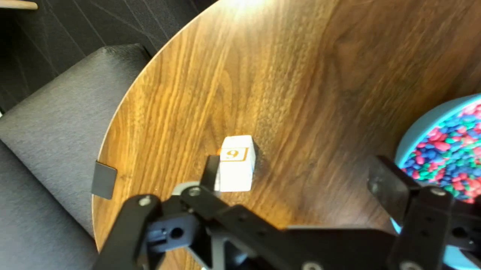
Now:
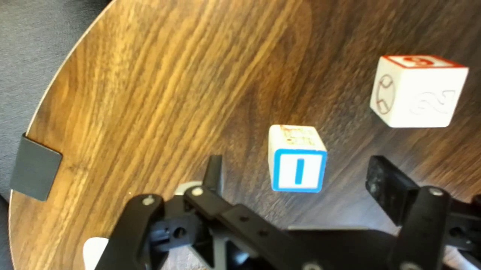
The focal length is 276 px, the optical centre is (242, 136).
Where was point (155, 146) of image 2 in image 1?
[164, 158]
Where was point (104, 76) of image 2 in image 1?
[132, 123]
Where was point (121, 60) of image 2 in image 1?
[139, 114]
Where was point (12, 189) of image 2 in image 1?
[92, 194]
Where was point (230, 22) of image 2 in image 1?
[188, 86]
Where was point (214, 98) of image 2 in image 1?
[190, 126]
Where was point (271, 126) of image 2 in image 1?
[225, 138]
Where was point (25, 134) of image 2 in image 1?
[97, 160]
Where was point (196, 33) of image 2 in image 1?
[173, 94]
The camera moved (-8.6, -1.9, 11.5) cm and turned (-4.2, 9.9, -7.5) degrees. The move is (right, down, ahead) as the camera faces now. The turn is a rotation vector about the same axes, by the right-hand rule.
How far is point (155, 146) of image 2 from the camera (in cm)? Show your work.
In image 1: (164, 158)
Lens distortion: small
Without the rotation = (164, 158) rotated by (4.2, -9.9, 7.5) degrees = (109, 124)
Shift in x = 109 − 155 = -46 px
Pixels from centre = 109 − 242 = -133 px
Depth = (focal length × move right − pixels from centre × move ahead) / shift = (276 × (-8.6) − (-133) × 11.5) / (-46) = (-2373.6 − (-1529.5)) / (-46) = -844.1 / (-46) = 18.4 cm
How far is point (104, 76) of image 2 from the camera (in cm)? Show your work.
In image 1: (132, 123)
Lens distortion: small
Without the rotation = (132, 123) rotated by (4.2, -9.9, 7.5) degrees = (75, 81)
Shift in x = 75 − 104 = -29 px
Pixels from centre = 75 − 242 = -167 px
Depth = (focal length × move right − pixels from centre × move ahead) / shift = (276 × (-8.6) − (-167) × 11.5) / (-29) = (-2373.6 − (-1920.5)) / (-29) = -453.1 / (-29) = 15.6 cm
